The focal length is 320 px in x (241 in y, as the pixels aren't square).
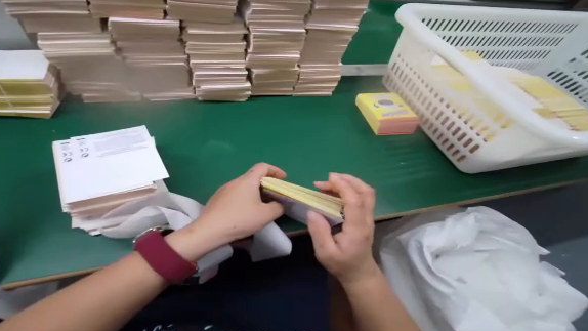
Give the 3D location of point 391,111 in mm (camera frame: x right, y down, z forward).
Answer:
(153, -115, 516)

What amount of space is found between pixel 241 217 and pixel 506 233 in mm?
405

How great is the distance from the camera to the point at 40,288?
35.7 cm

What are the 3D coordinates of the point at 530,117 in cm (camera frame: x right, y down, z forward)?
(25.4, -6.9, 35.6)

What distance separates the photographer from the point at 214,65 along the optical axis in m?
0.415

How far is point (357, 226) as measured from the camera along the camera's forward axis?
312 millimetres

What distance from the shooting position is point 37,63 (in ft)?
1.179

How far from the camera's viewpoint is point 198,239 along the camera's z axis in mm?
274

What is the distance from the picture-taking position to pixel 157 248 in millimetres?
266

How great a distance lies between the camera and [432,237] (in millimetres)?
468

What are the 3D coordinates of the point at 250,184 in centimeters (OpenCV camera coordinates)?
(-4.4, 2.4, 31.9)

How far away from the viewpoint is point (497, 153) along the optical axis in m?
0.432

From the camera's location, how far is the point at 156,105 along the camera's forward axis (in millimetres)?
459
